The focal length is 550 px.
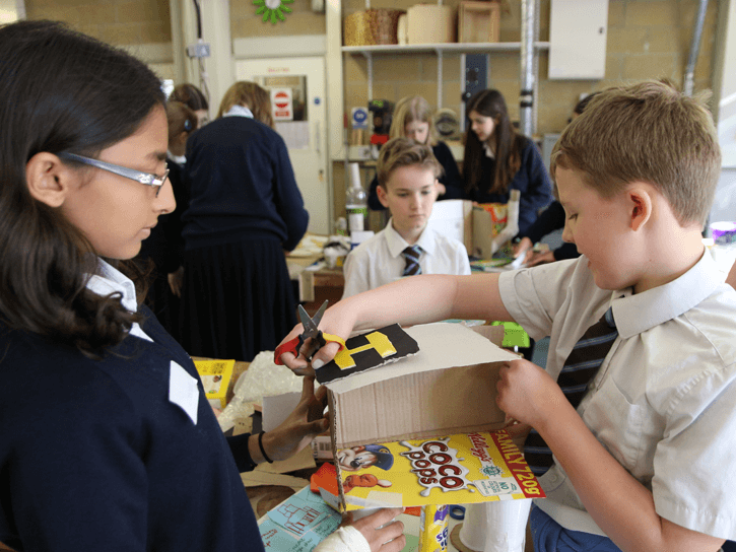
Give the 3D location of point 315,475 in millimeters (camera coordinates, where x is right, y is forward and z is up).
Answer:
(-102, 1064, -385)

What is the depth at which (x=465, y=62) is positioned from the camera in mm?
5084

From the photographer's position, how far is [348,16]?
5.02 meters

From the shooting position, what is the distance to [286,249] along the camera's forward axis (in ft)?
9.02

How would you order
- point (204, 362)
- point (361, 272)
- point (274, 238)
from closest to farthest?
point (204, 362), point (361, 272), point (274, 238)

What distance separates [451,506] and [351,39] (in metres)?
4.76

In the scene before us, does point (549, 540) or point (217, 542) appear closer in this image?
point (217, 542)

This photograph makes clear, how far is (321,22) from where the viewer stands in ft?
17.0

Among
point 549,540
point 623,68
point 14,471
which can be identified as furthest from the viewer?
point 623,68

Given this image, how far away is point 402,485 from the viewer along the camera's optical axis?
0.73 metres

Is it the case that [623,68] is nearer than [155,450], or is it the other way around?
[155,450]

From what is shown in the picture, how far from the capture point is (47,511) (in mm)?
530

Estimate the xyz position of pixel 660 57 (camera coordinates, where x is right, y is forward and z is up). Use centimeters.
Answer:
(263, 500, 197)

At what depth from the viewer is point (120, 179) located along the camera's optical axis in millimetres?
649

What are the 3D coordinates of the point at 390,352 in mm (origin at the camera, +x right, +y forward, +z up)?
(31, 779, -108)

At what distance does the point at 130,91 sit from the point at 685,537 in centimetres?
86

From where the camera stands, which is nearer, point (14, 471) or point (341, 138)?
point (14, 471)

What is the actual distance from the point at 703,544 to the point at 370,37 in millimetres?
4949

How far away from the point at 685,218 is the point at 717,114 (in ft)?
16.0

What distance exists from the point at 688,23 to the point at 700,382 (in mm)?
5399

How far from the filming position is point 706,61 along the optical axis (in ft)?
16.2

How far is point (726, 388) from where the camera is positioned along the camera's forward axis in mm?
663

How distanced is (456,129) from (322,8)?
65.7 inches
